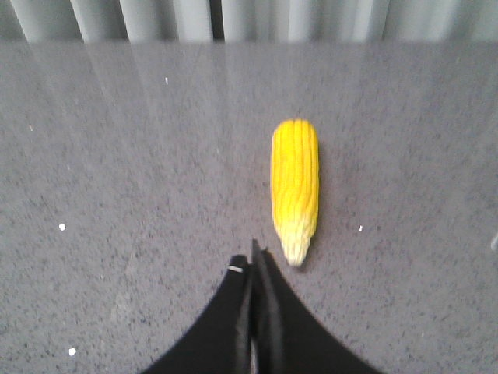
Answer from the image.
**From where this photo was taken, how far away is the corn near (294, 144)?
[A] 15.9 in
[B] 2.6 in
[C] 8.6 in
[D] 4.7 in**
[A]

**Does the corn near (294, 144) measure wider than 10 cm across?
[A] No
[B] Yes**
[A]

